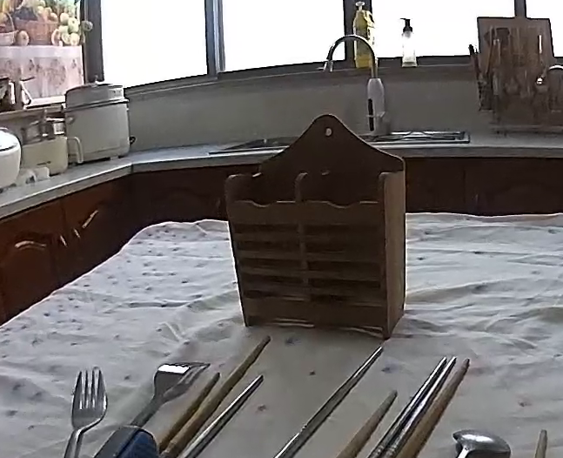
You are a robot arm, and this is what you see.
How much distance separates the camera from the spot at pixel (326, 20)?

Approx. 2.173 m

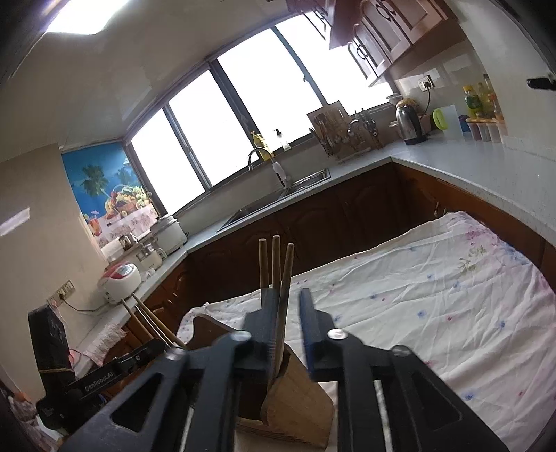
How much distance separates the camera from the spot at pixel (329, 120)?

Approx. 1.263 m

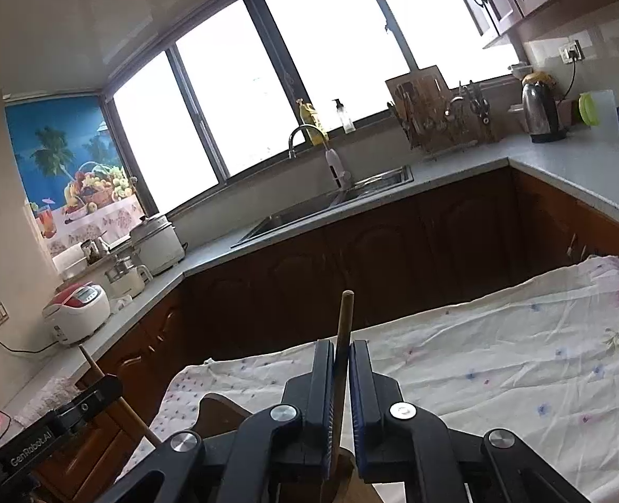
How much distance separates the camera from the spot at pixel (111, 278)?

Approx. 1.382 m

